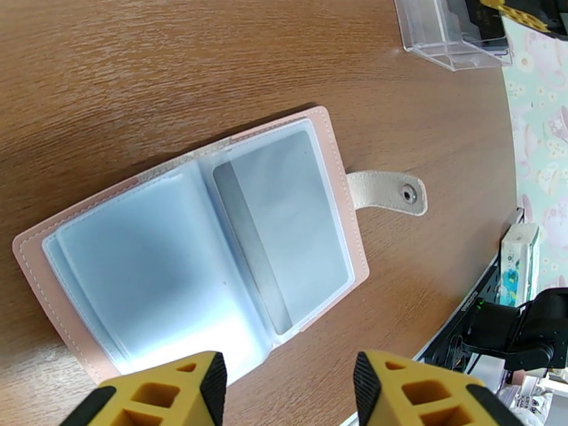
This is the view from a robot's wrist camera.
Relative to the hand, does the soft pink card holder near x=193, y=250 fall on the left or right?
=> left
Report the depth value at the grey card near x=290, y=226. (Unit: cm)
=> 15.4 centimeters
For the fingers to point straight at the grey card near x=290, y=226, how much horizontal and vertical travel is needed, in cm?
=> 0.4 centimeters to the left, 0.3 centimeters up
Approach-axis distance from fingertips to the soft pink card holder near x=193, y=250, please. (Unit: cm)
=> 4.3 centimeters
